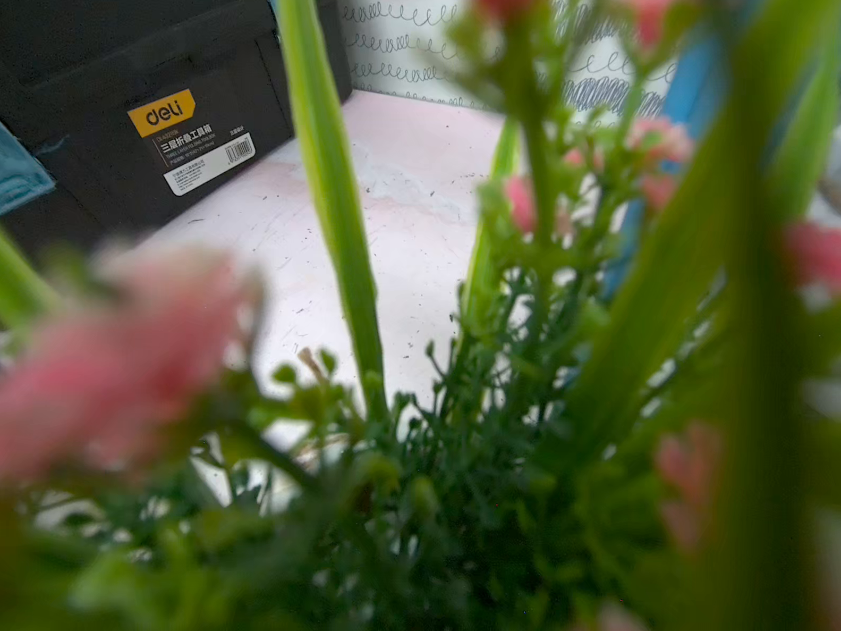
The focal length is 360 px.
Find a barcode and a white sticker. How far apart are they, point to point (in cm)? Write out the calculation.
Barcode: pixel (241, 149), depth ≈ 33.5 cm
White sticker: pixel (198, 171), depth ≈ 31.1 cm
Gap in the image plane ≈ 3.8 cm
Depth gap = 33.5 − 31.1 = 2.4 cm
Distance = √(gap in the image plane² + depth gap²) = √(3.8² + 2.4²) = 4.5 cm
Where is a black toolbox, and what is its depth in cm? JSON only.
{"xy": [135, 87], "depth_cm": 24.9}
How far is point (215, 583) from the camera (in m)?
0.07
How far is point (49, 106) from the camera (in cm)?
21.6
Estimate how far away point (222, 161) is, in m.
0.32
